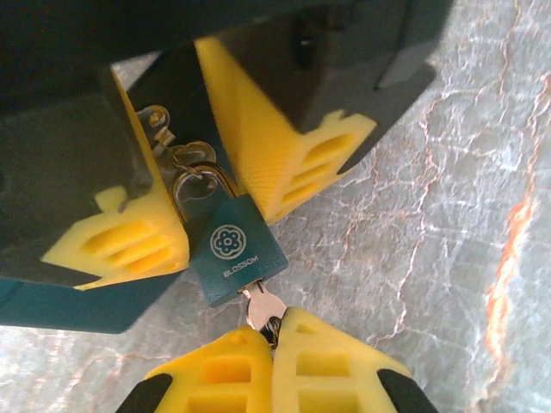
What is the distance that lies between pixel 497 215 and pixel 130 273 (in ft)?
0.402

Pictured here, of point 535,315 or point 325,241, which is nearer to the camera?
point 535,315

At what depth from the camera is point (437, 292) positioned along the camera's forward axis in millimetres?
123

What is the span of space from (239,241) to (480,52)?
0.129m

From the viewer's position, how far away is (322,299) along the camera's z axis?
0.140m

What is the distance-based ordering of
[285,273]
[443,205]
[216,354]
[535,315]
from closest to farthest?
[216,354] → [535,315] → [443,205] → [285,273]

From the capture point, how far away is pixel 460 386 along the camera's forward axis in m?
0.112

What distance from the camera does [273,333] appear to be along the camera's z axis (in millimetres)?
83

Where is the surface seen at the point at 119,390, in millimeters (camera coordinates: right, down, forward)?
(-78, 93, 171)

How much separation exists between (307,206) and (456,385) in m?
0.086

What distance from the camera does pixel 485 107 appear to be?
0.436 ft

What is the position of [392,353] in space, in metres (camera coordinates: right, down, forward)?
(0.045, 0.054, 0.124)

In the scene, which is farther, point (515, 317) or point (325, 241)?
point (325, 241)

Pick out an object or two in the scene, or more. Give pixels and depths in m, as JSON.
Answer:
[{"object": "padlock", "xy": [234, 249], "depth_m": 0.094}, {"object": "key", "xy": [263, 306], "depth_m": 0.093}]

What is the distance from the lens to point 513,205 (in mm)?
120

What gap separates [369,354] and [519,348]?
73 mm

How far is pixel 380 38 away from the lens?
0.036 meters

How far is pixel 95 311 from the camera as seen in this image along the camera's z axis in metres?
0.120
